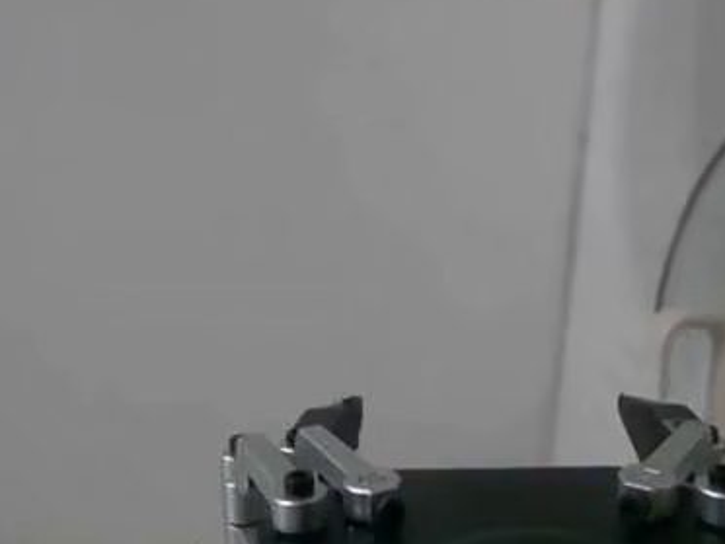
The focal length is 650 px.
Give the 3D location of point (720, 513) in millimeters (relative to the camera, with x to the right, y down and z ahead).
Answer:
(84, 57, 142)

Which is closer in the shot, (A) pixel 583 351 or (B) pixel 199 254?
(A) pixel 583 351

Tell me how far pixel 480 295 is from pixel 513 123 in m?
0.167

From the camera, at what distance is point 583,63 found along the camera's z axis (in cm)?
57.3

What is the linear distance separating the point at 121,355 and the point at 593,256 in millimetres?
449

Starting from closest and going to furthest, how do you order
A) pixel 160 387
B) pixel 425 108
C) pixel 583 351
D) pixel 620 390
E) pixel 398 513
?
pixel 398 513 < pixel 620 390 < pixel 583 351 < pixel 425 108 < pixel 160 387

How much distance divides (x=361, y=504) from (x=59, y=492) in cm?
62.0

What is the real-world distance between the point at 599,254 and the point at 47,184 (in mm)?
492

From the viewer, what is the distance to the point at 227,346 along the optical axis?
2.108 ft

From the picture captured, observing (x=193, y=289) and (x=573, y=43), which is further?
(x=193, y=289)

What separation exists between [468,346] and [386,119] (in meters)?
0.232

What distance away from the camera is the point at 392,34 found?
57.9 centimetres

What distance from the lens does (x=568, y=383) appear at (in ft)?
1.940

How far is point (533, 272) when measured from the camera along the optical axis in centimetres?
61.4

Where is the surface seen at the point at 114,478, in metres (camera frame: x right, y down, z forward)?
(-0.241, 0.203, 0.673)

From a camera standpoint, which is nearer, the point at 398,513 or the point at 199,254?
the point at 398,513

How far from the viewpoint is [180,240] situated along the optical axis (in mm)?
624

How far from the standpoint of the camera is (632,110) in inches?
18.08

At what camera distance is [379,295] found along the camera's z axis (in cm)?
62.6

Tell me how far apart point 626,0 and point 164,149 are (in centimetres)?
41.8

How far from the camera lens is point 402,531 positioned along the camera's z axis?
0.151 metres

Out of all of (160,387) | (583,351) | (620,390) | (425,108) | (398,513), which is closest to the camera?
(398,513)

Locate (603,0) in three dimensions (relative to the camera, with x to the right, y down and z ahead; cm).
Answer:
(21.1, -23.8, 53.6)
